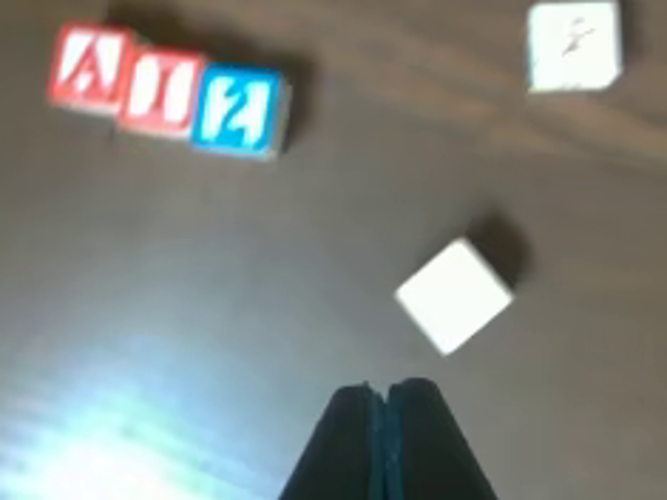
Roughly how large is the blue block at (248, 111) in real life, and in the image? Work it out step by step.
Real size: about 3.4 cm
Opposite edges: (199, 104), (286, 118)
Size in pixels = sqrt((286 - 199)^2 + (118 - 104)^2) = 88 px
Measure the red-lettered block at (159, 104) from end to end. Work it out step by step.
Real size: about 3.2 cm
Opposite edges: (154, 134), (170, 53)
Size in pixels = sqrt((170 - 154)^2 + (134 - 53)^2) = 83 px
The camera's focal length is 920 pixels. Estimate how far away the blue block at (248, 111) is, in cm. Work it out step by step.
Distance = focal length * real size / size in pixels = 920 * 3.4 / 88 = 35.5 cm
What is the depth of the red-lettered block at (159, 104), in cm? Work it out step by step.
Distance = focal length * real size / size in pixels = 920 * 3.2 / 83 = 35.5 cm
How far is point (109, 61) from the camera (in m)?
0.36
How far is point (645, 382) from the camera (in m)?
0.35
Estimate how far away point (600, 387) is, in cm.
35.2
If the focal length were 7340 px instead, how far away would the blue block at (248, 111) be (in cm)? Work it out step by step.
Distance = focal length * real size / size in pixels = 7340 * 3.4 / 88 = 283.6 cm
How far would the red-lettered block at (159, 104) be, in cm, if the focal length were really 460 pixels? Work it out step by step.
Distance = focal length * real size / size in pixels = 460 * 3.2 / 83 = 17.7 cm
